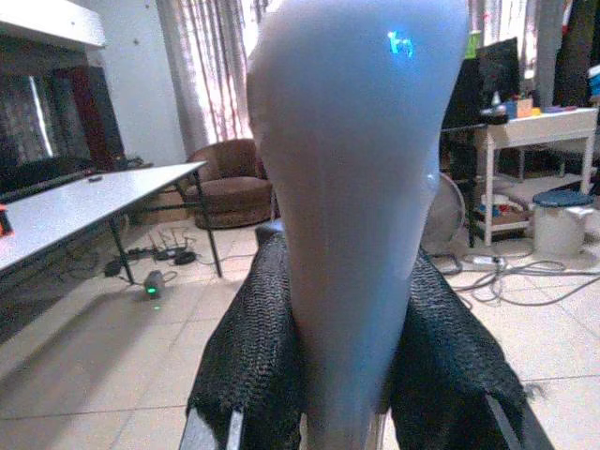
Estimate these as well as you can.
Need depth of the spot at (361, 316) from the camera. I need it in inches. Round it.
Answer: ~2 inches.
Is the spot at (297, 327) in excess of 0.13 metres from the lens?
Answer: No.
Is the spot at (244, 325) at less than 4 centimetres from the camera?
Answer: No.
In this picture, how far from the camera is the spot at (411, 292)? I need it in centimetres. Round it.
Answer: ~7 centimetres.
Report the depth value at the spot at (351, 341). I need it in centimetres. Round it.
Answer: ~6 centimetres.
